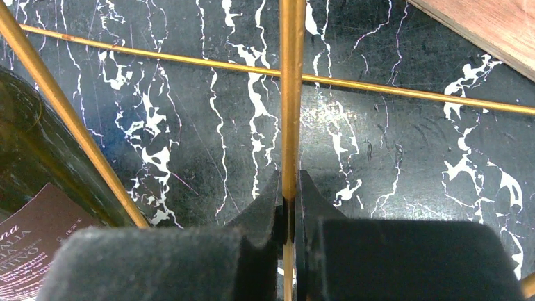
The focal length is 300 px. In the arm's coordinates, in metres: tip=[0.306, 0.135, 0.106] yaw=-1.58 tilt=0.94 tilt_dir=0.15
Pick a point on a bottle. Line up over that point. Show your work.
Bottle: at (58, 199)
Going straight down, the gripper lands at: (308, 165)
Gap right in the picture ≈ -0.078 m
Gap up in the picture ≈ -0.008 m
Picture right, in the arm's axes = (cos(yaw), sin(yaw)) = (cos(-1.58), sin(-1.58)) = (-0.009, -1.000)
Picture up, in the arm's axes = (-sin(yaw), cos(yaw)) = (1.000, -0.009)
Move = gap right × picture right + gap up × picture up = -0.078 × (-0.009, -1.000) + (-0.008) × (1.000, -0.009) = (-0.007, 0.078) m
Target = tip + move = (0.306, 0.135) + (-0.007, 0.078) = (0.299, 0.213) m
Length of the move = √((-0.007)² + 0.078²) = 0.078 m
Lined up already (within 0.02 m)? 0.078 ≥ 0.02, so no
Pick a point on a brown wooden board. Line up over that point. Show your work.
Brown wooden board: at (516, 8)
Going straight down, the gripper lands at: (308, 165)
Gap right in the picture ≈ 0.147 m
Gap up in the picture ≈ 0.106 m
Picture right, in the arm's axes = (cos(yaw), sin(yaw)) = (cos(-1.58), sin(-1.58)) = (-0.009, -1.000)
Picture up, in the arm's axes = (-sin(yaw), cos(yaw)) = (1.000, -0.009)
Move = gap right × picture right + gap up × picture up = 0.147 × (-0.009, -1.000) + 0.106 × (1.000, -0.009) = (0.105, -0.148) m
Target = tip + move = (0.306, 0.135) + (0.105, -0.148) = (0.411, -0.013) m
Length of the move = √(0.105² + (-0.148)²) = 0.181 m
Lined up already (within 0.02 m)? 0.181 ≥ 0.02, so no
